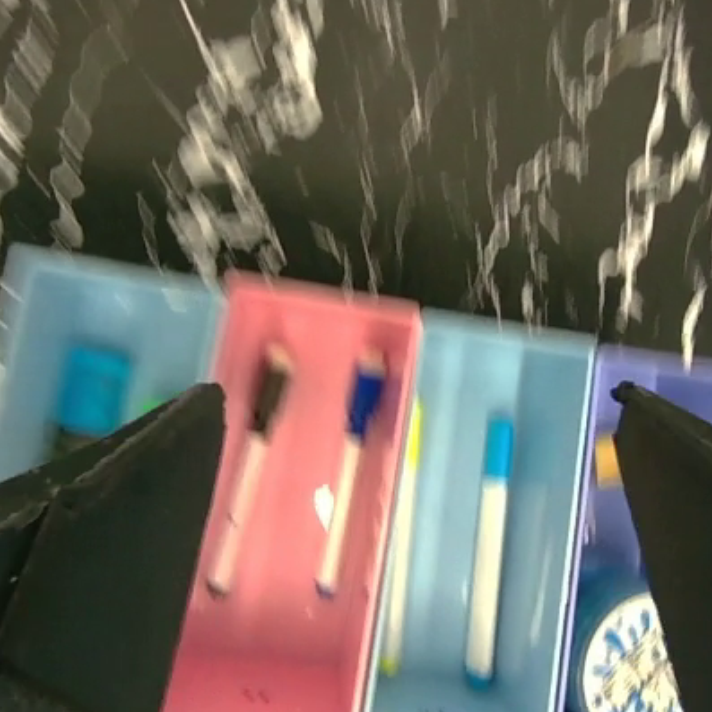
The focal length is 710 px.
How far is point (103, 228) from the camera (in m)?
0.33
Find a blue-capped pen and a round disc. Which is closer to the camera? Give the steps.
Blue-capped pen: at (486, 547), depth ≈ 33.7 cm
Round disc: at (628, 673), depth ≈ 27.9 cm
Compare the depths: 27.9 < 33.7
Answer: round disc
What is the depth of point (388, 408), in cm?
31.6
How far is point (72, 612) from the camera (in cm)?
8.8
